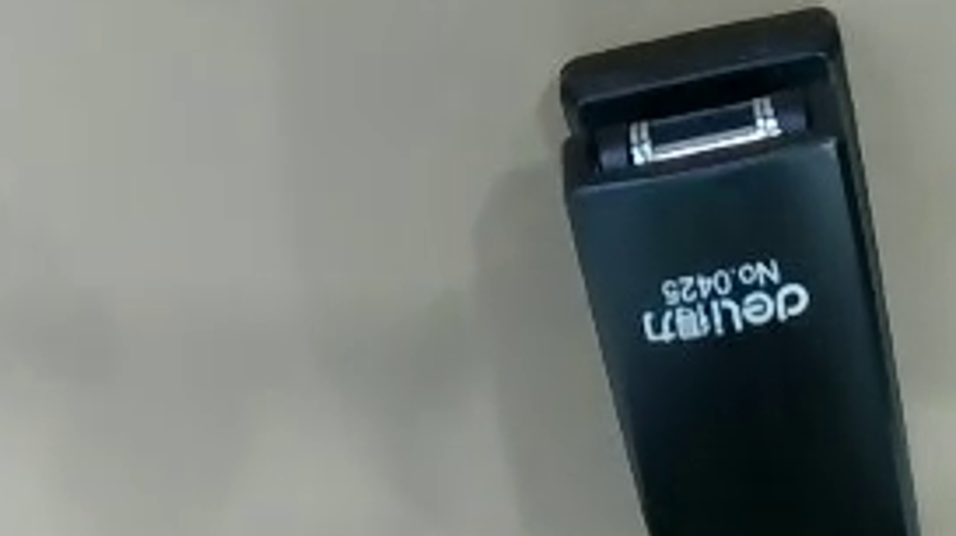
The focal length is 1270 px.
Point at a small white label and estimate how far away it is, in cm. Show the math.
Pixel: (740, 296)
Edges: (641, 319), (802, 284)
Span in pixels = √((802 - 641)² + (319 - 284)²) = 165 px
Real span ≈ 1.5 cm
Depth = focal length × real span / span in pixels = 1270 × 1.5 / 165 = 11.5 cm
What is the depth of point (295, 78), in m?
0.151
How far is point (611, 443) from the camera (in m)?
0.180
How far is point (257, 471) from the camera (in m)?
0.185
